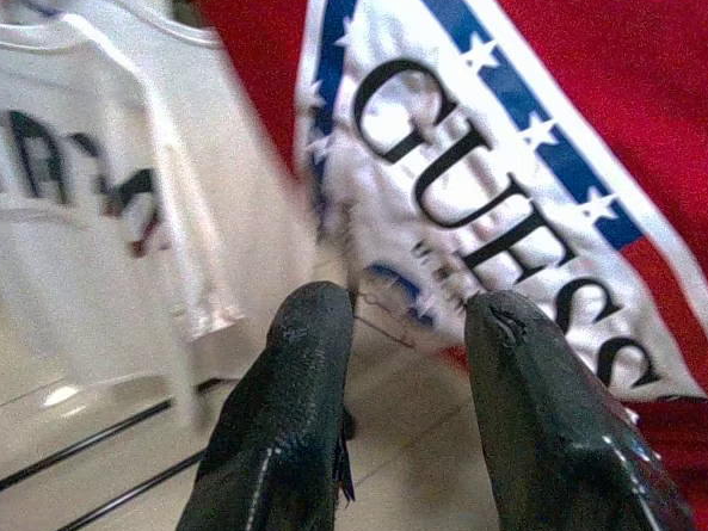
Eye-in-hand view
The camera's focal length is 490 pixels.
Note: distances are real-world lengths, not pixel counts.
the spot at pixel (410, 485) to the spot at pixel (455, 154) dist - 29.7 in
the spot at pixel (453, 128) to the spot at pixel (106, 134) dist - 13.6 in
the spot at pixel (210, 242) to the spot at pixel (314, 418) dist - 17.8 in
depth margin the spot at pixel (106, 134) over the spot at pixel (453, 128) - 7.9 in
depth of the spot at pixel (410, 485) - 33.8 in
the spot at pixel (210, 242) depth value - 19.4 in
the spot at pixel (418, 183) camera depth - 10.9 in
